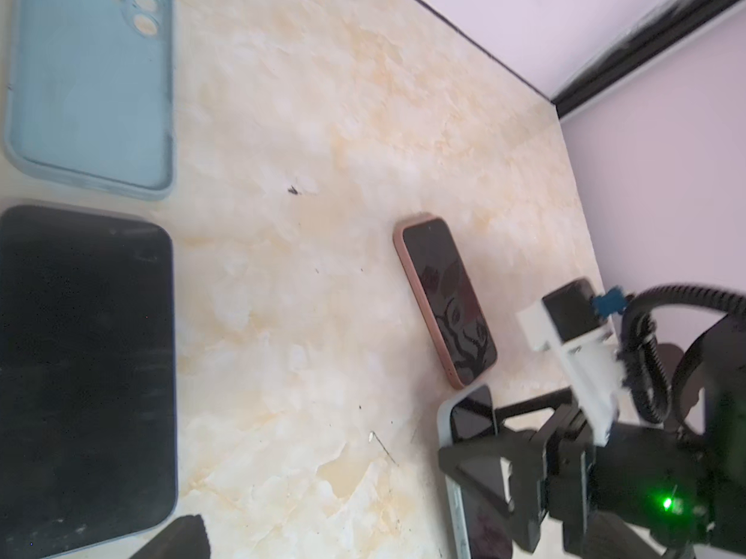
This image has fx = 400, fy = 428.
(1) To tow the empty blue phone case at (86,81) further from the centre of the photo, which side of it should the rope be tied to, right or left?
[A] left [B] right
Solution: A
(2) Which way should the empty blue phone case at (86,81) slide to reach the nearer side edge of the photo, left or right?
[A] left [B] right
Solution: A
